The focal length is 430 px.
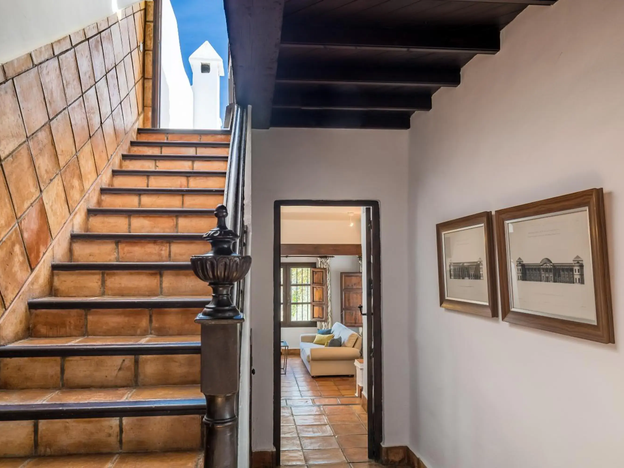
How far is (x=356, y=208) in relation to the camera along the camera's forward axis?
275 inches

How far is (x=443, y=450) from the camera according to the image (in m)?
2.71

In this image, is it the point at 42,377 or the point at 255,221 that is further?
the point at 255,221

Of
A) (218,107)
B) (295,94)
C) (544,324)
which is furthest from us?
(218,107)

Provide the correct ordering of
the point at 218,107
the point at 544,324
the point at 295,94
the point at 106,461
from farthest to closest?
the point at 218,107
the point at 295,94
the point at 544,324
the point at 106,461

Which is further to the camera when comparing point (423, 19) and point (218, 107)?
point (218, 107)

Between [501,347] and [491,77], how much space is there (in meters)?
1.36

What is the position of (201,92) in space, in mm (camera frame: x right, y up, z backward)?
(-2047, 2612, -7905)

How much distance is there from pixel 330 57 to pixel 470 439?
224cm

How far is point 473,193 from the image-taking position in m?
2.39

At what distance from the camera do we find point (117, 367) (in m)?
1.69

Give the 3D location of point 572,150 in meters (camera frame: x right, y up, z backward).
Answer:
(0.99, 0.32, -1.66)

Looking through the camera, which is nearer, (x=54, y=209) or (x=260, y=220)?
(x=54, y=209)

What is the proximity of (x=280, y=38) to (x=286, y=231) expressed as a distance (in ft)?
19.8

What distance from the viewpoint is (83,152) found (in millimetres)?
2523

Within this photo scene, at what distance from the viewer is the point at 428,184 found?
3.01 m

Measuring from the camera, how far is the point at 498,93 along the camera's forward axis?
216 centimetres

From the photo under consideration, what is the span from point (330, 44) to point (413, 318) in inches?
80.4

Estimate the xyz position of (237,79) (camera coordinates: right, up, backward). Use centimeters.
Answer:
(-39, 81, -225)

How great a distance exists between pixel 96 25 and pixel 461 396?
320 cm

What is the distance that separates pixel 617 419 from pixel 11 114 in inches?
98.2

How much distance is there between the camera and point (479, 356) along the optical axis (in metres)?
2.30

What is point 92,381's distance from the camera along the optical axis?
5.49ft
